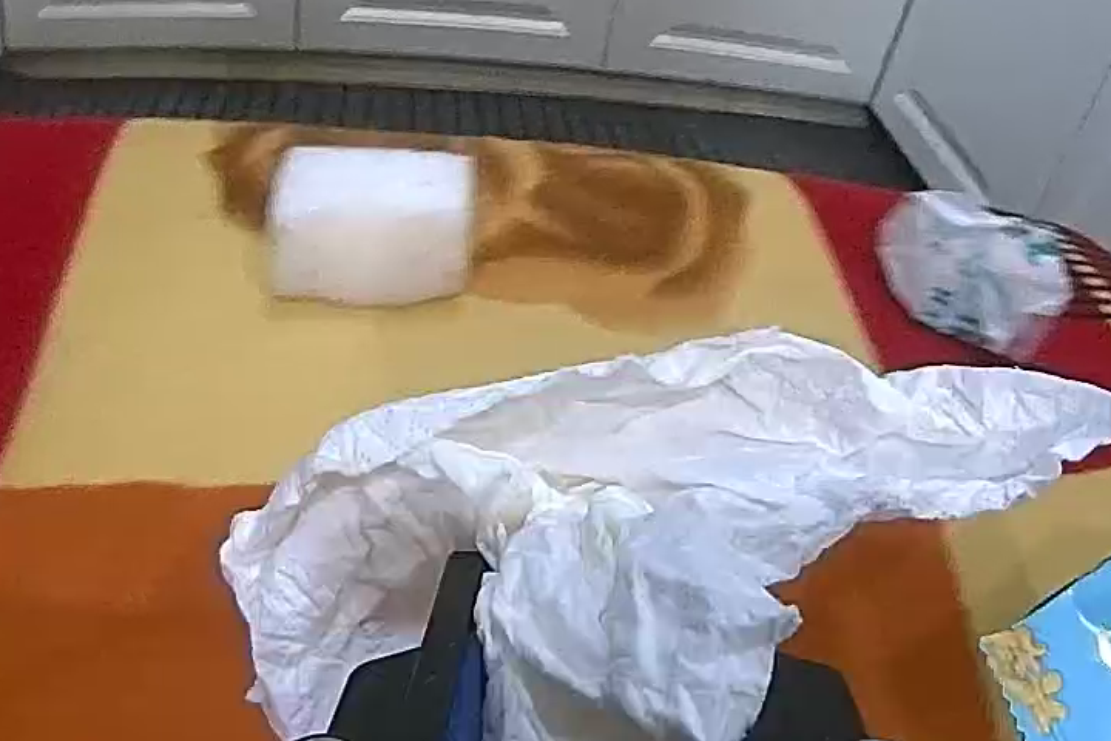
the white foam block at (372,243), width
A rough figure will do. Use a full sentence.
The width across the white foam block at (372,243) works out to 6 centimetres.

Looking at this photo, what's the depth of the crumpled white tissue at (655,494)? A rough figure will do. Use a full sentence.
Relative to the camera, the crumpled white tissue at (655,494) sits at a depth of 11 centimetres.

